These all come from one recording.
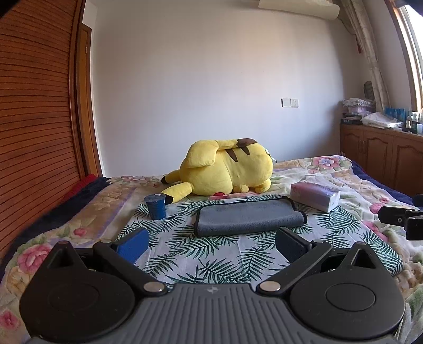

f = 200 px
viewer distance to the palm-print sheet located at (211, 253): 41 cm.
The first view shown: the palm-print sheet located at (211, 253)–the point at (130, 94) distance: 174 cm.
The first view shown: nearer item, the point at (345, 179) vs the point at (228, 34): The point at (345, 179).
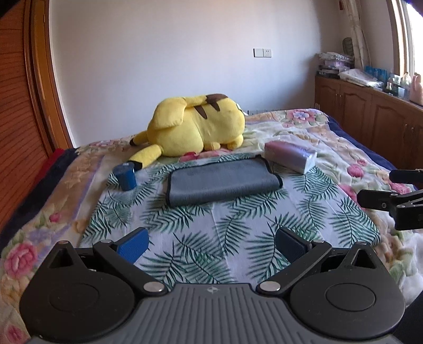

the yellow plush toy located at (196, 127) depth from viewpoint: 71 cm.
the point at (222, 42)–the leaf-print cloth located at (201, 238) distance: 162 cm.
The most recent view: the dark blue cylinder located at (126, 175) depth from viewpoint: 51 cm.
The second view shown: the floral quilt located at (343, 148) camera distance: 70 cm.
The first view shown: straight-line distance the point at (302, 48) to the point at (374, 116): 94 cm.
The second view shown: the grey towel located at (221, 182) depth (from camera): 51 cm.
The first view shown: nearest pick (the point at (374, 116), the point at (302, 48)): The point at (374, 116).
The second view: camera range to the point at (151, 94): 152 cm.
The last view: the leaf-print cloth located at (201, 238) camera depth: 38 cm.
